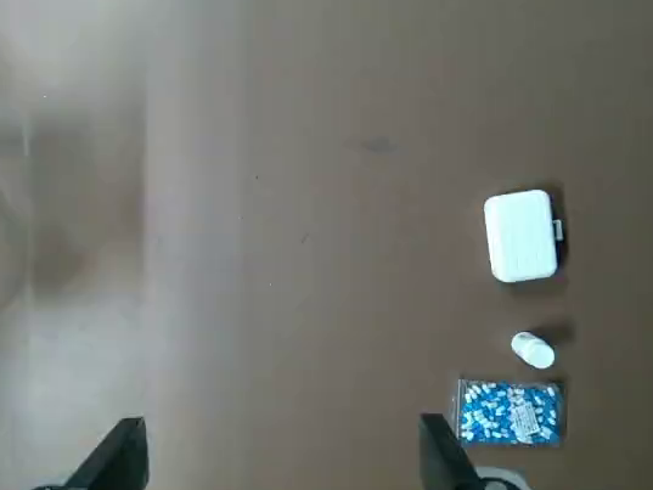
Q1. distance from the spot at pixel (221, 57) to the spot at pixel (291, 24)? [m] Answer in JSON.
A1. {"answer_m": 0.097}

Q2. Estimate the distance between the camera and the spot at pixel (221, 57). [m] Answer in JSON.
A2. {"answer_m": 0.602}

Q3. Find the distance between the spot at pixel (161, 190) and the camera. [m] Answer in JSON.
A3. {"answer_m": 0.615}

Q4. I'd like the distance from the camera to the spot at pixel (291, 24). [m] Answer in JSON.
A4. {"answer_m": 0.599}

Q5. What distance separates the spot at pixel (131, 403) from the camera? [m] Answer in JSON.
A5. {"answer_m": 0.635}

Q6. Tell me if the spot at pixel (208, 29) is beyond 1 meter from the camera. Answer in JSON.
A6. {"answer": false}

Q7. Range to the spot at pixel (310, 431)? [m] Answer in JSON.
A7. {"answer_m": 0.635}

